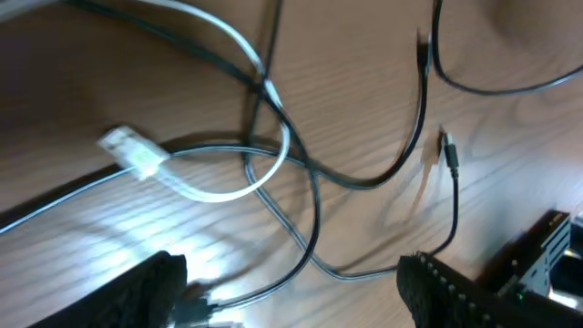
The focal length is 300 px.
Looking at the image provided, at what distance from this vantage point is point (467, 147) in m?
0.308

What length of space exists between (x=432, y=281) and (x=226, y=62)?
5.62 inches

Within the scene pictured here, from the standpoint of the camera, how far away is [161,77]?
148 mm

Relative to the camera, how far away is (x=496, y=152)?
0.341m

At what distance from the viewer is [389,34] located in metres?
0.228

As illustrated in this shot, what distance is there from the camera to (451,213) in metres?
0.308

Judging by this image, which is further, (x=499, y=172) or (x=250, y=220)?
(x=499, y=172)

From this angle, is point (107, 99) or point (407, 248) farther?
point (407, 248)

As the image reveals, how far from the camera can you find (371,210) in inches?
9.56

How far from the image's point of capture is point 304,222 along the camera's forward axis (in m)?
0.208

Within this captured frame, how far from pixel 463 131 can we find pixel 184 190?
274 millimetres

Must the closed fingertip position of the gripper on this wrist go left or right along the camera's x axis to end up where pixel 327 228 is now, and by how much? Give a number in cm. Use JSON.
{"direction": "right", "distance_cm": 2.6}

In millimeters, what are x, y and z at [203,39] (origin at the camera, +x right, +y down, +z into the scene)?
(-48, -66, 156)

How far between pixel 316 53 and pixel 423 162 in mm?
147

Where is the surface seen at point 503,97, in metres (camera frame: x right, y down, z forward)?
(0.238, -0.077, 0.333)

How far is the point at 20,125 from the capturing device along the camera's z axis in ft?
0.402

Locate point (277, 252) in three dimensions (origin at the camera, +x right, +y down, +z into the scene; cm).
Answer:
(-1.1, 6.0, 20.0)

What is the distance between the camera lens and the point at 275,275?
20.2cm

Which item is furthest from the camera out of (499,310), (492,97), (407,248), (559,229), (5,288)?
(559,229)

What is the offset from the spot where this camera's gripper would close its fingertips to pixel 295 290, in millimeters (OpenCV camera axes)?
(2, 57, 117)

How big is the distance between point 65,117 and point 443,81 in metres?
0.283

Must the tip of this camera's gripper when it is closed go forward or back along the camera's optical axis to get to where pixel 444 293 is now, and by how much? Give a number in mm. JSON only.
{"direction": "back", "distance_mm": 21}

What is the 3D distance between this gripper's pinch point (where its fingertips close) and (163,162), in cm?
9.6

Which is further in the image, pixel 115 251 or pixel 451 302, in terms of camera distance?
pixel 115 251

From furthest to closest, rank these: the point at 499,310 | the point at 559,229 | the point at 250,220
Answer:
the point at 559,229, the point at 250,220, the point at 499,310

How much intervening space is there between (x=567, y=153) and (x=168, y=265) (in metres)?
0.604

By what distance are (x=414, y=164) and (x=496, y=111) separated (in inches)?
5.83
